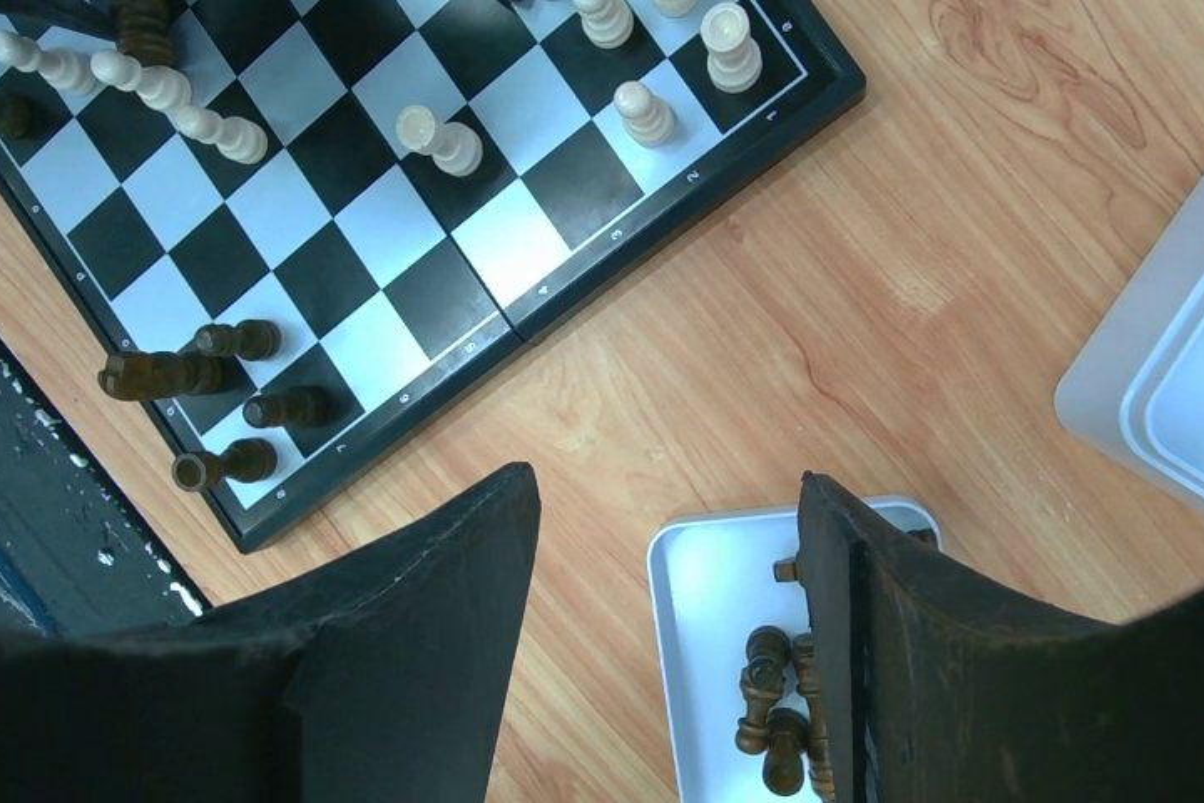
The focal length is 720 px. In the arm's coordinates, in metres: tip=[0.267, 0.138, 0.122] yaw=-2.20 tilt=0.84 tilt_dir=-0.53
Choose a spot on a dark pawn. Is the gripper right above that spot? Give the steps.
Dark pawn: pixel (244, 464)
Going straight down, the gripper lands at: (716, 434)
Error right in the picture ≈ -0.168 m
Error up in the picture ≈ -0.009 m
Picture right, in the arm's axes = (cos(yaw), sin(yaw)) = (cos(-2.20), sin(-2.20)) = (-0.589, -0.808)
Picture up, in the arm's axes = (-sin(yaw), cos(yaw)) = (0.808, -0.589)
Move = error right · picture right + error up · picture up = -0.168 · (-0.589, -0.808) + (-0.009) · (0.808, -0.589) = (0.092, 0.141) m
New position = tip + move = (0.267, 0.138) + (0.092, 0.141) = (0.359, 0.279) m
Distance to move = √(0.092² + 0.141²) = 0.168 m
Lined up (within 0.02 m)? 0.168 ≥ 0.02, so no
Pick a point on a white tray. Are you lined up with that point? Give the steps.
White tray: pixel (718, 594)
Going straight down, the gripper lands at: (716, 434)
Error right in the picture ≈ 0.000 m
Error up in the picture ≈ -0.059 m
Picture right, in the arm's axes = (cos(yaw), sin(yaw)) = (cos(-2.20), sin(-2.20)) = (-0.589, -0.808)
Picture up, in the arm's axes = (-sin(yaw), cos(yaw)) = (0.808, -0.589)
Move = error right · picture right + error up · picture up = 0.000 · (-0.589, -0.808) + (-0.059) · (0.808, -0.589) = (-0.048, 0.035) m
New position = tip + move = (0.267, 0.138) + (-0.048, 0.035) = (0.219, 0.173) m
Distance to move = √((-0.048)² + 0.035²) = 0.059 m
Lined up (within 0.02 m)? 0.059 ≥ 0.02, so no
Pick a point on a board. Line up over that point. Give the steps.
Board: pixel (412, 268)
Going straight down, the gripper lands at: (716, 434)
Error right in the picture ≈ -0.106 m
Error up in the picture ≈ 0.060 m
Picture right, in the arm's axes = (cos(yaw), sin(yaw)) = (cos(-2.20), sin(-2.20)) = (-0.589, -0.808)
Picture up, in the arm's axes = (-sin(yaw), cos(yaw)) = (0.808, -0.589)
Move = error right · picture right + error up · picture up = -0.106 · (-0.589, -0.808) + 0.060 · (0.808, -0.589) = (0.111, 0.050) m
New position = tip + move = (0.267, 0.138) + (0.111, 0.050) = (0.378, 0.188) m
Distance to move = √(0.111² + 0.050²) = 0.122 m
Lined up already (within 0.02 m)? 0.122 ≥ 0.02, so no
